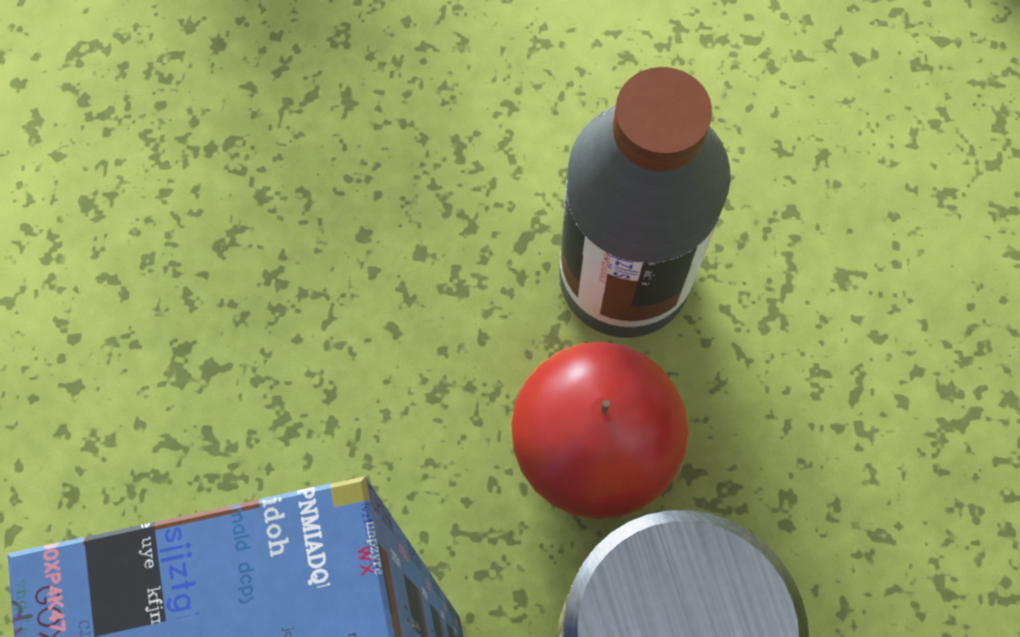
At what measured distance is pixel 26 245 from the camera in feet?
1.680

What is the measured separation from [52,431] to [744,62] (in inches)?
13.45

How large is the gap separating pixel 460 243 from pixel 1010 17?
0.275 m

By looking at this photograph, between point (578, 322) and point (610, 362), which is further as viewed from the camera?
point (578, 322)

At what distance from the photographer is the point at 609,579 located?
0.357 m

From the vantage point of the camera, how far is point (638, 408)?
42.4 cm

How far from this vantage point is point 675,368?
1.613 feet

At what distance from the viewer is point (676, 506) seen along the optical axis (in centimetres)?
47.3

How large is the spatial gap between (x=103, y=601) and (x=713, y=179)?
26.7 cm

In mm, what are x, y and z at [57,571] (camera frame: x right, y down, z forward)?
(-69, 39, 180)

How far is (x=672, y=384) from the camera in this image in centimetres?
44.2

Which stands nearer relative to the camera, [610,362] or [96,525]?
[610,362]

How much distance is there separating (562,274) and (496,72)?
0.110 metres

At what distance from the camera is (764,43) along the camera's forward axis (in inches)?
21.26

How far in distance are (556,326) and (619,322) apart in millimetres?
32

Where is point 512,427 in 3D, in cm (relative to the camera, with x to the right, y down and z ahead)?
(0.1, 4.2, 44.6)

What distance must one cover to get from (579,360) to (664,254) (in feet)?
0.179

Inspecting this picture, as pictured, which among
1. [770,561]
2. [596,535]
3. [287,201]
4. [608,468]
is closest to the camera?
[770,561]

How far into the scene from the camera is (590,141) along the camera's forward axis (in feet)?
1.305

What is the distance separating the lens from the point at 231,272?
507 mm

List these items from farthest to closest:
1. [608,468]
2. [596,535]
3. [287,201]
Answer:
[287,201] > [596,535] > [608,468]

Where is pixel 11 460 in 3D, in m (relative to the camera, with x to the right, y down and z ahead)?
(-0.204, 0.058, 0.482)
